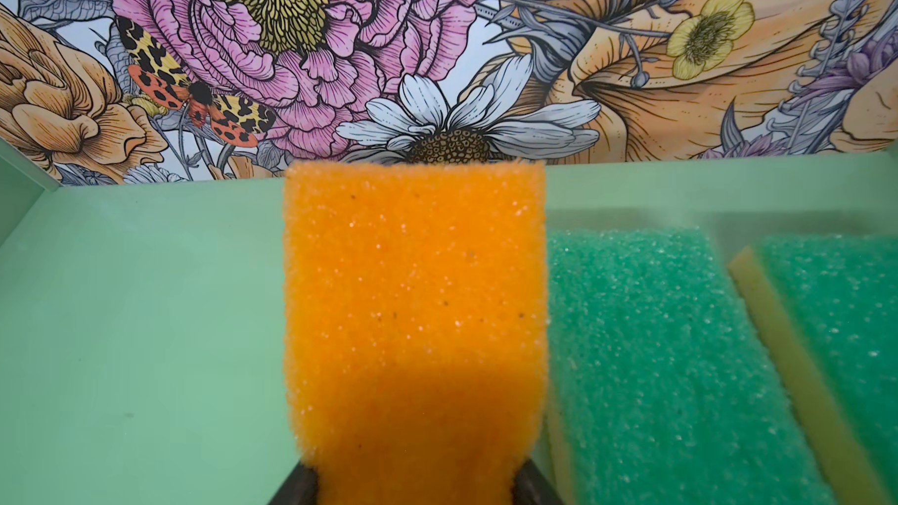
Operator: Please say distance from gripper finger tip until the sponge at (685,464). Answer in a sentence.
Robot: The distance from the fingertips to the sponge at (685,464) is 8.0 centimetres.
